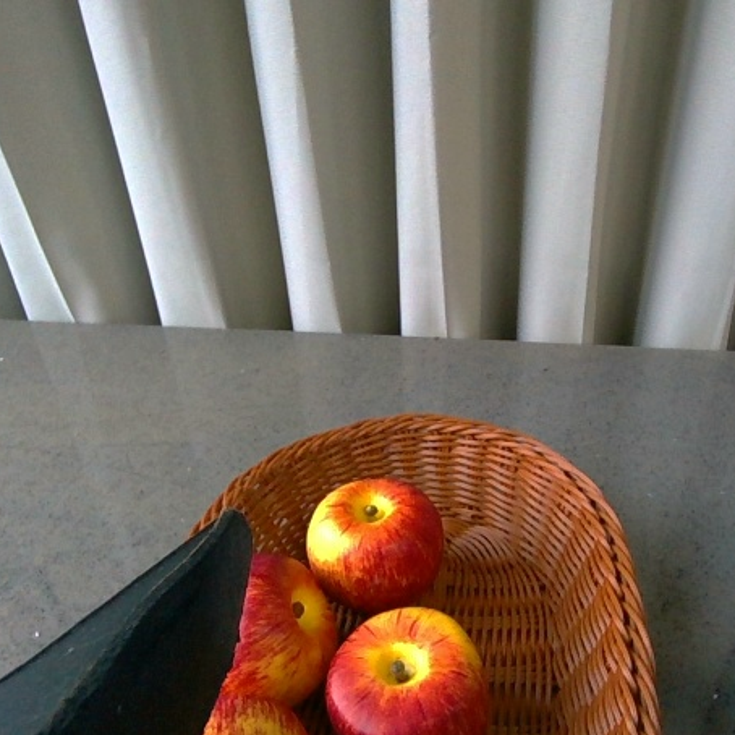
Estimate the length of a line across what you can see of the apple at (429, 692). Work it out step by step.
True span ≈ 6.7 cm
Opposite edges: (326, 692), (488, 692)
Span in the image = 488 − 326 = 162 px
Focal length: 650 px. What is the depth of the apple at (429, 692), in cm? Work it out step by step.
Distance = focal length × true span / span in the image = 650 × 6.7 / 162 = 26.9 cm
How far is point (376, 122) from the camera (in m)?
0.61
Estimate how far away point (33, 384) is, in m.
0.63
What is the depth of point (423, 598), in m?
0.38
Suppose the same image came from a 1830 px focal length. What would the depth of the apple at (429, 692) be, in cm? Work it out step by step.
Distance = focal length × true span / span in the image = 1830 × 6.7 / 162 = 75.7 cm
